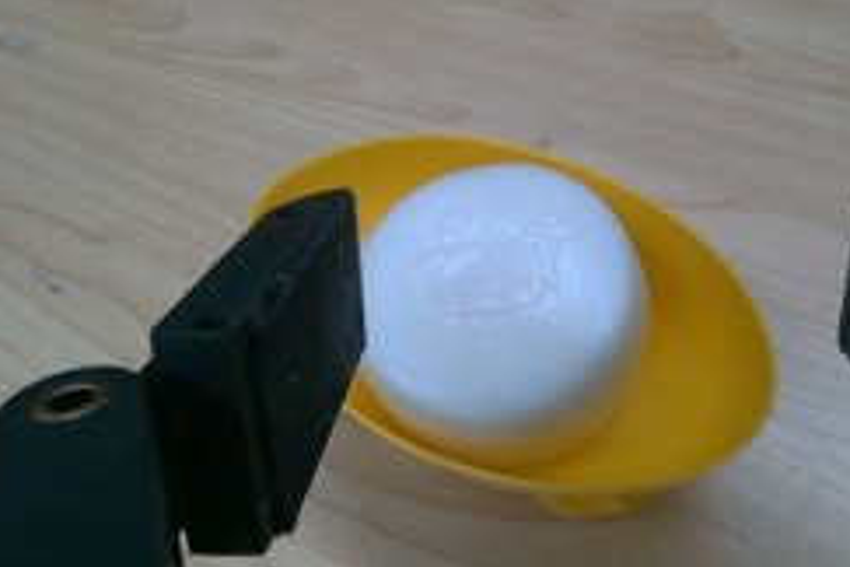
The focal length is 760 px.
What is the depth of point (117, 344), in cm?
23.2
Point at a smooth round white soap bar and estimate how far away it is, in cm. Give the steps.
Position in the image: (501, 278)
Endpoints: (505, 166), (505, 460)
Apparent span = 460 - 166 = 294 px
Physical span ≈ 6.5 cm
Distance from the camera = focal length * physical span / apparent span = 760 * 6.5 / 294 = 16.8 cm
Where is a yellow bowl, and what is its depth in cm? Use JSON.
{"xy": [697, 404], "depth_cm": 16.4}
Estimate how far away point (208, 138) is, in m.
0.276
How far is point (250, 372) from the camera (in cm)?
7.1
